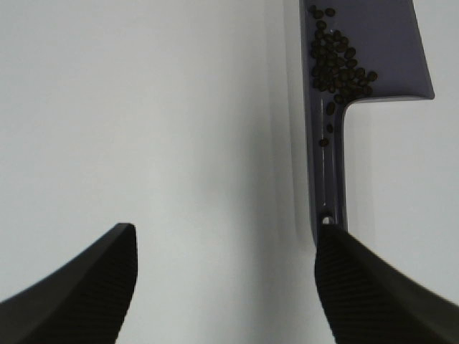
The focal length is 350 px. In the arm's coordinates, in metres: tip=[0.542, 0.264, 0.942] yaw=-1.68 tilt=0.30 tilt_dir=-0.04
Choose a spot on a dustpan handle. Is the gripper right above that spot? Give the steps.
Dustpan handle: pixel (328, 180)
Spot straight below the gripper: (228, 175)
Offset right in the picture ~ 0.097 m
Offset up in the picture ~ -0.002 m
Picture right, in the arm's axes = (cos(yaw), sin(yaw)) = (cos(-1.68), sin(-1.68)) = (-0.109, -0.994)
Picture up, in the arm's axes = (-sin(yaw), cos(yaw)) = (0.994, -0.109)
Move = offset right * picture right + offset up * picture up = 0.097 * (-0.109, -0.994) + (-0.002) * (0.994, -0.109) = (-0.013, -0.096) m
New position = tip + move = (0.542, 0.264) + (-0.013, -0.096) = (0.529, 0.168) m
Length of the move = sqrt((-0.013)**2 + (-0.096)**2) = 0.097 m
Lined up (within 0.02 m)? 0.097 >= 0.02, so no
